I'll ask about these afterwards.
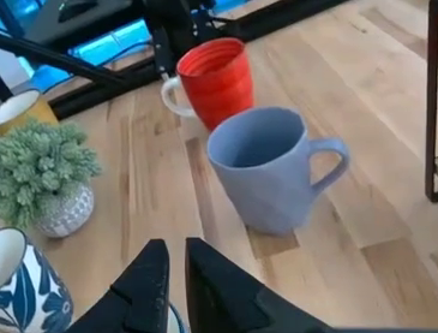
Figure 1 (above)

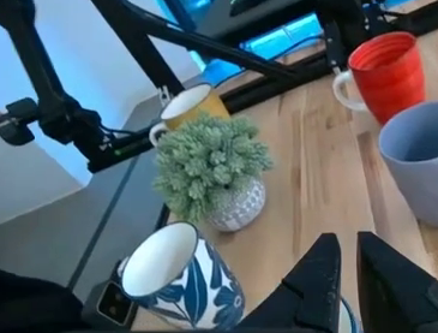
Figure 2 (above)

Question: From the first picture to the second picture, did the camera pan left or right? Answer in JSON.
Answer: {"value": "left"}

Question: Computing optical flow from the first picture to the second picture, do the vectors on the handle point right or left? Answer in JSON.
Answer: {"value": "right"}

